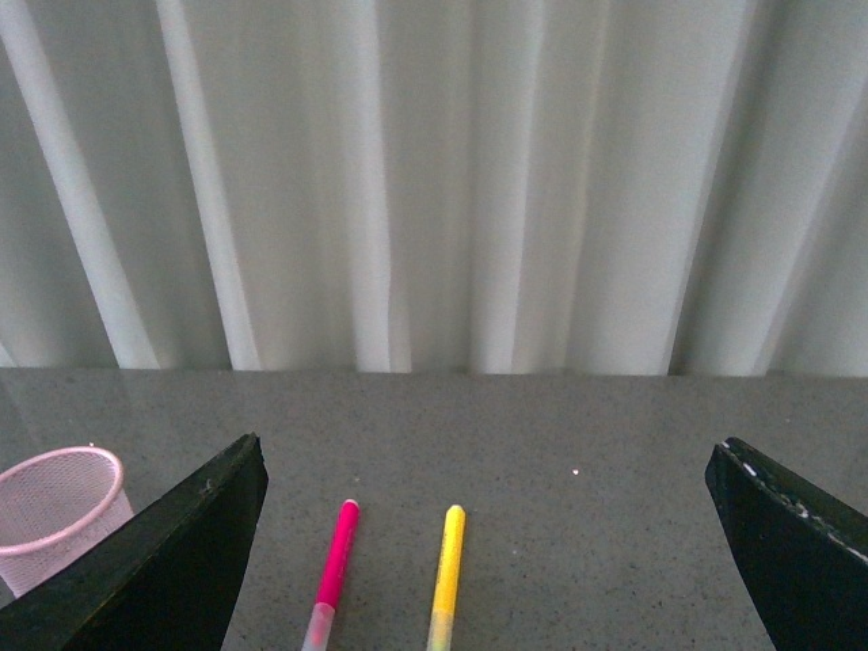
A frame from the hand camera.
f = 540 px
| in-plane offset from the gripper axis to the pink pen | Left by 3.1 in; down by 11.1 in. |
